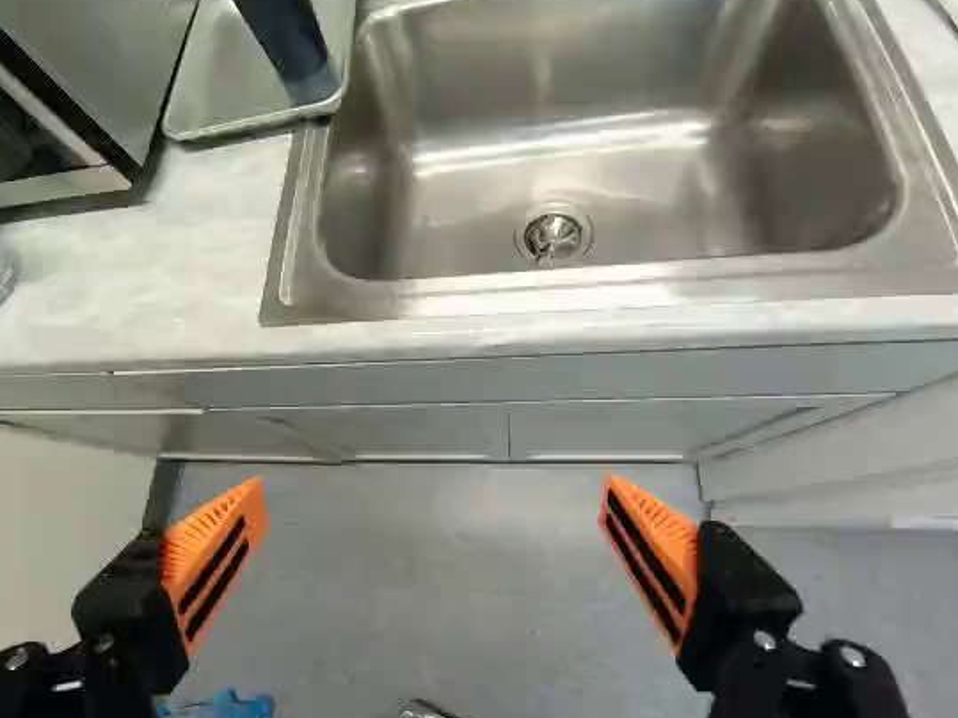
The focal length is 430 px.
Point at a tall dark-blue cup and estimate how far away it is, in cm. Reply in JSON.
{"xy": [269, 20], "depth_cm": 34.2}
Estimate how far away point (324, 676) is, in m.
0.881
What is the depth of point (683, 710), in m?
0.768
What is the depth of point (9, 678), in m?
0.094
